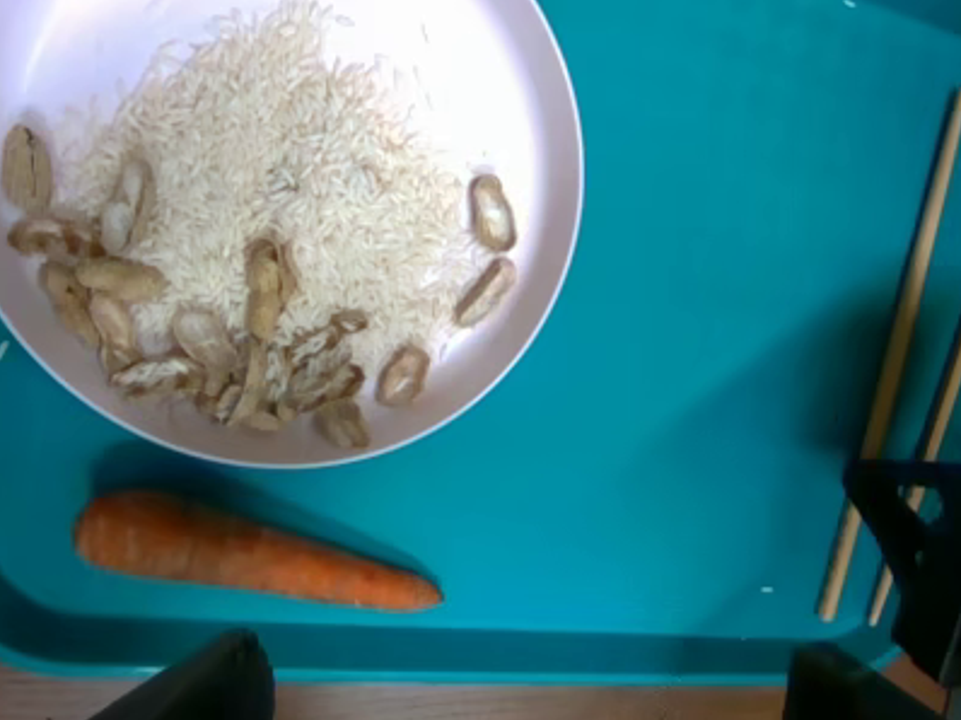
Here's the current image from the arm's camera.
left/right + up/down from the tool axis to the scrap-filled plate at (317, 88)
I need it in mm. Count left and down as positive.
(66, -51)
Sideways and up-down adjustment to point the claw at the bowl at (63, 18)? I need it in mm. Positive means left and down.
(133, -71)
Current distance from fingertips to the carrot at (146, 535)? I need it in mm.
194
What's the depth to the bowl? I need it in mm.
221
